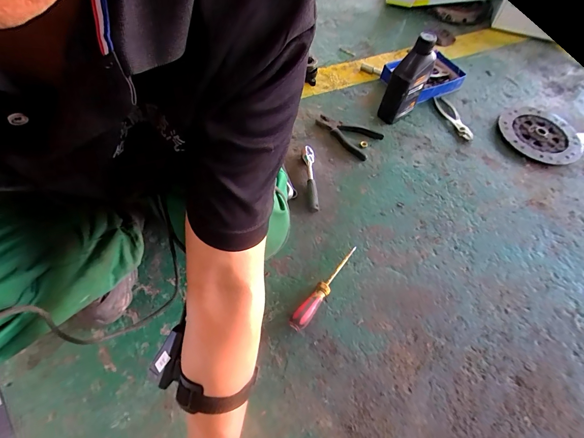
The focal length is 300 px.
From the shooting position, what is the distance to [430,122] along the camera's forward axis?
884mm

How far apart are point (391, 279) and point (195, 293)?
0.465 meters

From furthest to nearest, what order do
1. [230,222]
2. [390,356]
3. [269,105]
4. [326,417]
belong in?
1. [390,356]
2. [326,417]
3. [230,222]
4. [269,105]

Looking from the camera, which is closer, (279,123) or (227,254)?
(279,123)

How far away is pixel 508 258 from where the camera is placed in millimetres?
679

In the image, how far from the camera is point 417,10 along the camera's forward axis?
118.8 centimetres

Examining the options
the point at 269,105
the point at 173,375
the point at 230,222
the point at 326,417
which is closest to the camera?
the point at 269,105

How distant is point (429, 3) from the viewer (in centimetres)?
116.0

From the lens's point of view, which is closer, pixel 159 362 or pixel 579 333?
pixel 159 362

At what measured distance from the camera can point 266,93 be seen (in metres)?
0.206

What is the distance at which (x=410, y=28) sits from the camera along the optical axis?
110.3 cm

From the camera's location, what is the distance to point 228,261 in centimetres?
27.7

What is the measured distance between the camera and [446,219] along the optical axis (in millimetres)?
717

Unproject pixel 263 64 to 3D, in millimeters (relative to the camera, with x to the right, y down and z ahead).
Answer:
(-19, -101, 195)

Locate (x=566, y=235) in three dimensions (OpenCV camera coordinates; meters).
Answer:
(0.663, 0.040, 0.715)

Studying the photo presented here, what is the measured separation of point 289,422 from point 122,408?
0.282 metres

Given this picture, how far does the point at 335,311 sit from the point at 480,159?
603 mm

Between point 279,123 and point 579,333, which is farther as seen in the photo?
point 579,333

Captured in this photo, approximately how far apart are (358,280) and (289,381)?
235 millimetres

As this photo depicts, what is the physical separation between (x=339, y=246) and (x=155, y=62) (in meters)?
0.550

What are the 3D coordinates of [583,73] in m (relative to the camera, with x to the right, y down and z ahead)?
(0.930, -0.464, 0.946)

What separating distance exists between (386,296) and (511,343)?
25.3cm

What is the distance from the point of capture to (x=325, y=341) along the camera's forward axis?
565 mm
